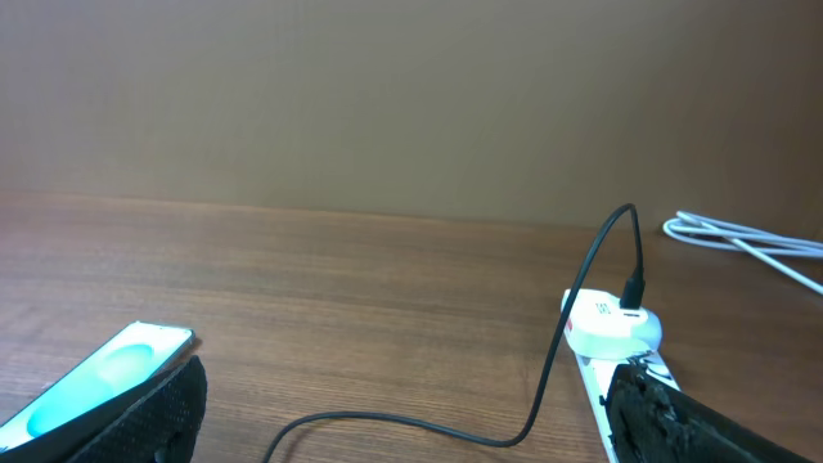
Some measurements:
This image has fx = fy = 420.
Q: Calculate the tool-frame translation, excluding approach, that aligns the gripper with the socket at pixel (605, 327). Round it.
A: 15cm right; 13cm down
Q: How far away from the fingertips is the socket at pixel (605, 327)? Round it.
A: approx. 28cm
